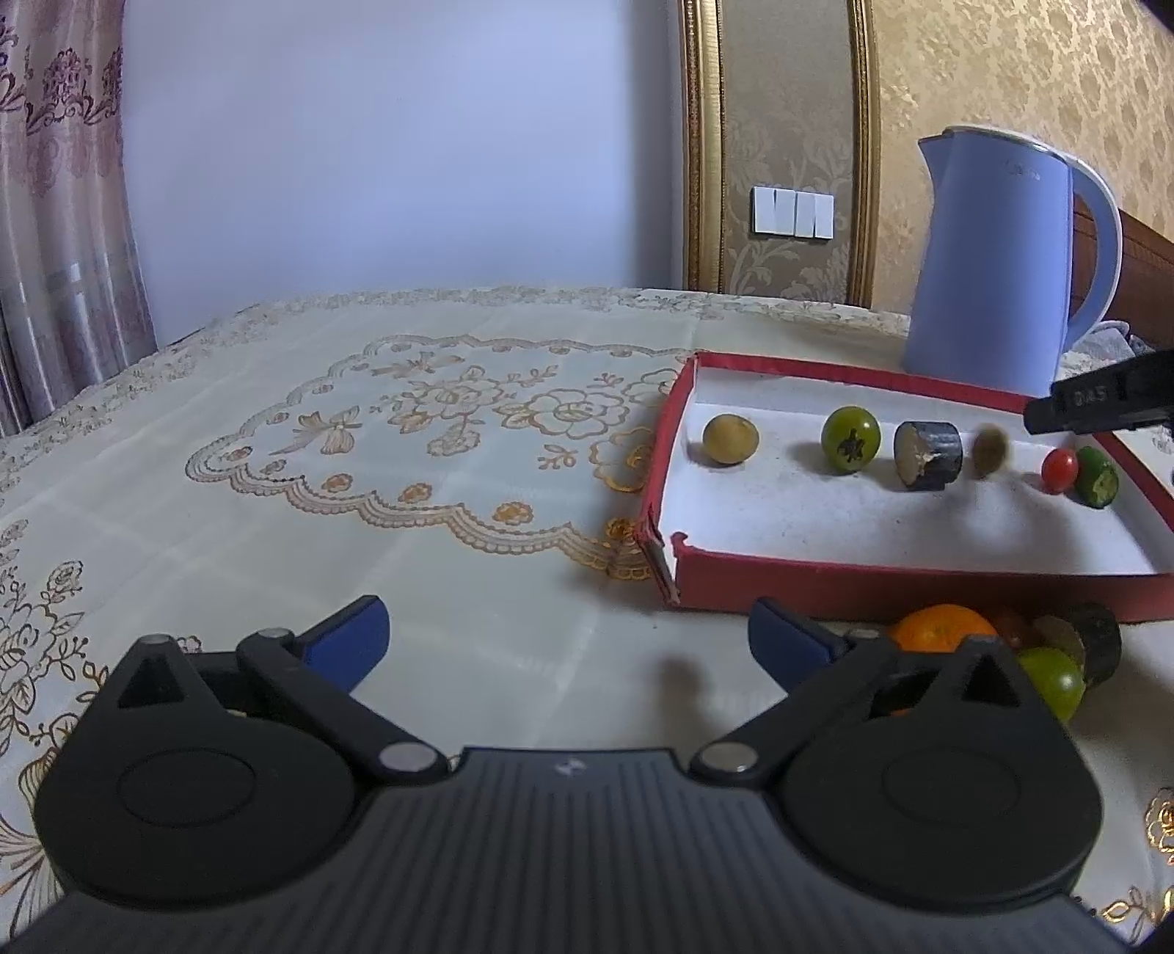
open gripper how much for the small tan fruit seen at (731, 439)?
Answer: Approximately 3.0 cm.
